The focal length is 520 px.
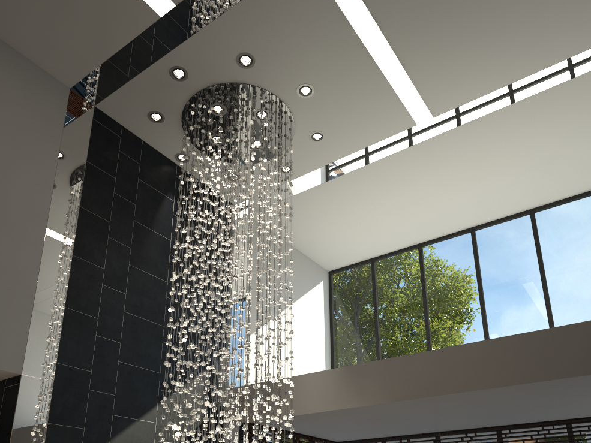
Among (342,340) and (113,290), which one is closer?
(113,290)

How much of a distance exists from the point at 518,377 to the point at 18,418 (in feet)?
14.8

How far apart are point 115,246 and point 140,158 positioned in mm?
1278

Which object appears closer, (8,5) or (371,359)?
(8,5)

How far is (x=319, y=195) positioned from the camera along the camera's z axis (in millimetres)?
7602

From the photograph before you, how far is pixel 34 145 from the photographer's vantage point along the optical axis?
531 centimetres

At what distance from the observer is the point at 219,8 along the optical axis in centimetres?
521

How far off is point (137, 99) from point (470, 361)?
4.51 metres

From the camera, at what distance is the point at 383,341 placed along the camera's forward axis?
327 inches

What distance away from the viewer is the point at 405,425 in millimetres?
6570

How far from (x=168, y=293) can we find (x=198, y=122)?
6.27 feet

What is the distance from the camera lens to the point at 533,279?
291 inches

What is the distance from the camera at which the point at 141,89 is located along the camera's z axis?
597 centimetres

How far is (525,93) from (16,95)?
17.0ft

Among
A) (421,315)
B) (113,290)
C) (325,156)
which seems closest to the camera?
(113,290)

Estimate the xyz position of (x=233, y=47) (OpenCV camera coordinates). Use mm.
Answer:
(-604, -1628, 5551)

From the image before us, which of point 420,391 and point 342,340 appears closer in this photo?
point 420,391

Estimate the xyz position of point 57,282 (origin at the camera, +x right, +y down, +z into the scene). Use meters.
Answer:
(-2.26, 0.57, 4.93)

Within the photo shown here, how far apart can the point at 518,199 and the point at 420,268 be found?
176 cm

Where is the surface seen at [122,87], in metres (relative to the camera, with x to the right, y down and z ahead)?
(-1.83, -1.36, 5.96)

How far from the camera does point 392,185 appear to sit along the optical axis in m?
7.41

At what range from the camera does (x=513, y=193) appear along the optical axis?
7581 mm

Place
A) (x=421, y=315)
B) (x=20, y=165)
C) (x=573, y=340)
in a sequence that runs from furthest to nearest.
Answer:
(x=421, y=315)
(x=20, y=165)
(x=573, y=340)
